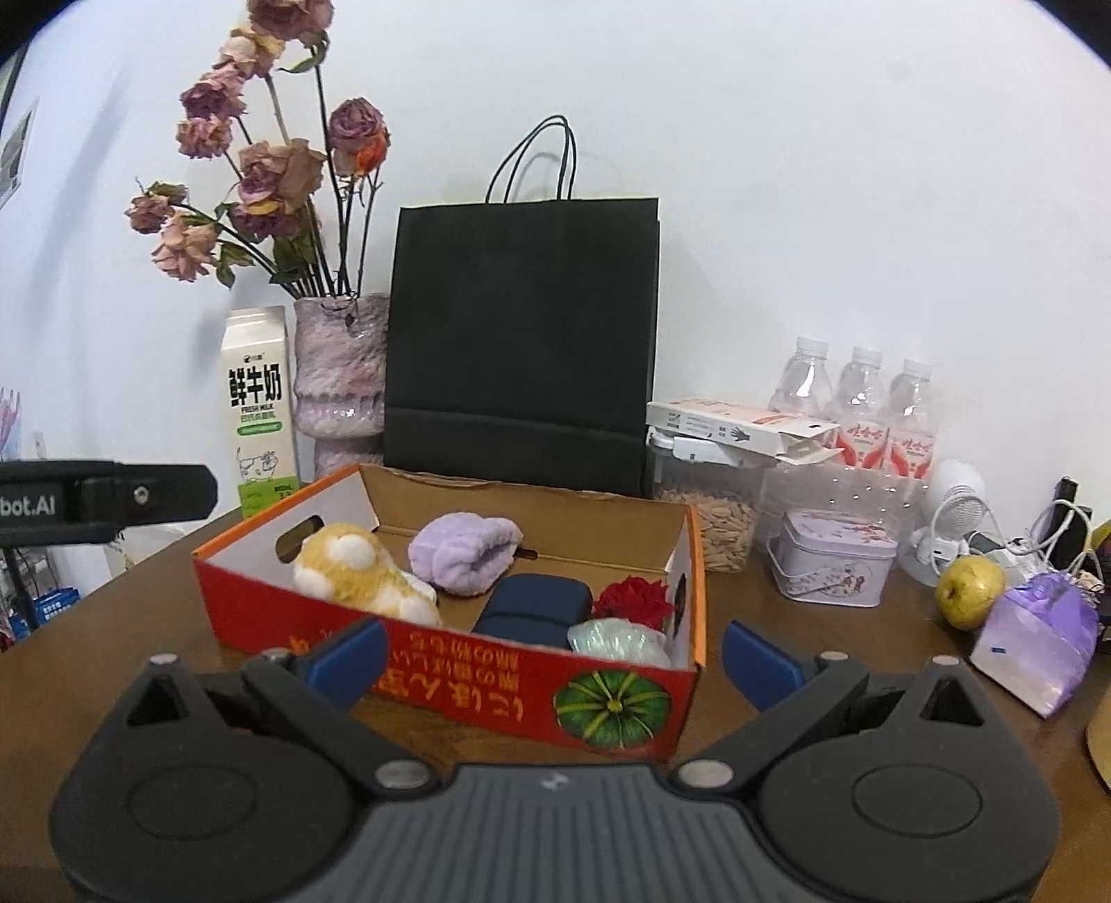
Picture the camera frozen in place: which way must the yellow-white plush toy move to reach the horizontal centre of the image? Right.
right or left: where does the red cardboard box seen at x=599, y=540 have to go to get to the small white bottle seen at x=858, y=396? Right.
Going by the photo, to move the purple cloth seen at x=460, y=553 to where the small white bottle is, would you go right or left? Right.
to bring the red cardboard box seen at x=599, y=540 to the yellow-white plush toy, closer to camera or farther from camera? Closer.
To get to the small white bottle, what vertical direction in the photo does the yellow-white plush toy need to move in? Up.
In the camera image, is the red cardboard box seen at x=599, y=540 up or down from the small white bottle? Down.
